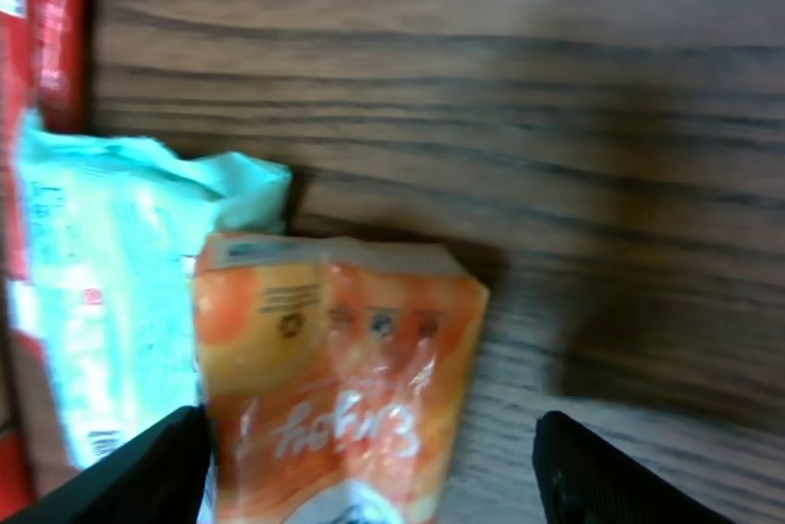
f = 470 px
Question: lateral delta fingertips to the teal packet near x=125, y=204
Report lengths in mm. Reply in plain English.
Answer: The arm's lateral step to align the jaws with the teal packet near x=125, y=204 is 55 mm left.

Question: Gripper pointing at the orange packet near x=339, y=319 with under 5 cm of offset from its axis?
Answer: yes

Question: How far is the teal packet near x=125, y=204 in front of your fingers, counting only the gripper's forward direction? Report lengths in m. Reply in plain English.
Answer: Along where the gripper points, the separation between its tips and the teal packet near x=125, y=204 is 0.03 m.

